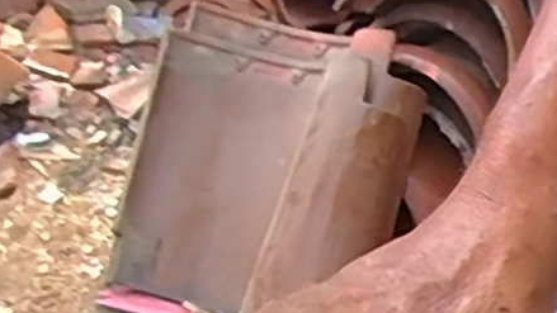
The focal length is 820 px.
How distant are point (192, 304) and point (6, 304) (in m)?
0.19

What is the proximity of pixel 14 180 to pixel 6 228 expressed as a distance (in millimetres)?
85

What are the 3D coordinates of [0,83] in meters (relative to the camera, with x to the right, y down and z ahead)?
(-0.404, -0.106, 1.271)

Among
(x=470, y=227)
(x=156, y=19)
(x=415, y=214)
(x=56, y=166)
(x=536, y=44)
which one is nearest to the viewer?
(x=470, y=227)

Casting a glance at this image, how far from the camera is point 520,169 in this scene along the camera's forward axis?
9.60 inches

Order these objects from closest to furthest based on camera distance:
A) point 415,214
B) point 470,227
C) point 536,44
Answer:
1. point 470,227
2. point 536,44
3. point 415,214

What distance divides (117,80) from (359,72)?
1.707 ft

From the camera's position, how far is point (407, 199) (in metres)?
0.87

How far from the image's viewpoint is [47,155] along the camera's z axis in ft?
3.62

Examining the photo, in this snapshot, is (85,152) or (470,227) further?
(85,152)

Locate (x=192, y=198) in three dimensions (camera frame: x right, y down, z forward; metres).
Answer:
(-0.093, 0.046, 0.919)

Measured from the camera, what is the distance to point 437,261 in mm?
233

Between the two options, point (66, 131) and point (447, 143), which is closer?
point (447, 143)

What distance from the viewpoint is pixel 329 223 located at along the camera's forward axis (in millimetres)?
814

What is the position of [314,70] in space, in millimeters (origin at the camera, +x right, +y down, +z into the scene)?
(40, -95, 912)

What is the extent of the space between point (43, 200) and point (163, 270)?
0.678ft

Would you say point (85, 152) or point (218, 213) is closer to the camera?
point (218, 213)

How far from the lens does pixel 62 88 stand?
3.986ft

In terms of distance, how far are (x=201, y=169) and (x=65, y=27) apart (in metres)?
0.54

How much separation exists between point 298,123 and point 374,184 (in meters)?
0.14

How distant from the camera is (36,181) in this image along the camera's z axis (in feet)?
3.47

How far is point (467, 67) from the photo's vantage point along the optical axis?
2.790 ft

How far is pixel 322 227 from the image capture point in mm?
813
